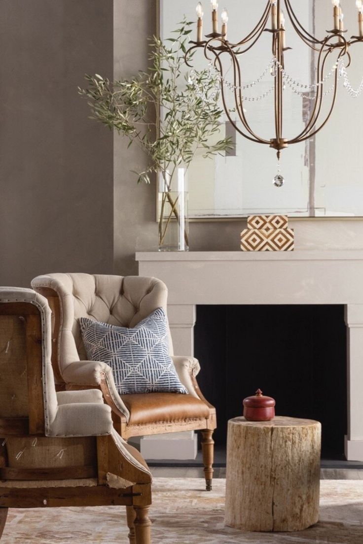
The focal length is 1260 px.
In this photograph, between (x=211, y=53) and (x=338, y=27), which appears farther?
(x=211, y=53)

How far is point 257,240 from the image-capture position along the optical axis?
7.23 meters

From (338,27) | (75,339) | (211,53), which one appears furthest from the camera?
(211,53)

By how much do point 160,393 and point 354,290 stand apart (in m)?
1.72

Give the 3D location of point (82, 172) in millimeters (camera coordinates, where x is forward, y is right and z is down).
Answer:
(8352, -656, -662)

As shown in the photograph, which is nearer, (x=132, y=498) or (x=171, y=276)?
(x=132, y=498)

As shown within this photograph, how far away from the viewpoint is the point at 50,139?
8.37m

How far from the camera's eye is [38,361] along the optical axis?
138 inches

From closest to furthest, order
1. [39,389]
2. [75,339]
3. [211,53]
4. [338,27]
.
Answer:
[39,389]
[338,27]
[75,339]
[211,53]

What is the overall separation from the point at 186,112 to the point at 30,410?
399 cm

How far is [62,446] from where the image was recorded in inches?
142

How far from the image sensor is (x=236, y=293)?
23.6 feet

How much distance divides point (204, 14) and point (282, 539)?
12.7 feet

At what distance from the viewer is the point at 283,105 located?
752 centimetres

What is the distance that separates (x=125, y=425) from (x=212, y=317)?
258 centimetres

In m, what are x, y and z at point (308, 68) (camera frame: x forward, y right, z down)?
(7.50, 0.76, -1.21)

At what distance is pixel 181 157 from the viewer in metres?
7.38

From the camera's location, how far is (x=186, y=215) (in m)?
7.28

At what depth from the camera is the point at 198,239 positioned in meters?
7.59

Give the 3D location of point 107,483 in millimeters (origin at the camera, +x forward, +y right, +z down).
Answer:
(3591, -212, 603)

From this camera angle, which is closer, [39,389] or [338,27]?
[39,389]

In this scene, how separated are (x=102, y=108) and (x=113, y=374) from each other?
1.99 m

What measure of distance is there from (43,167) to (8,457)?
496 centimetres
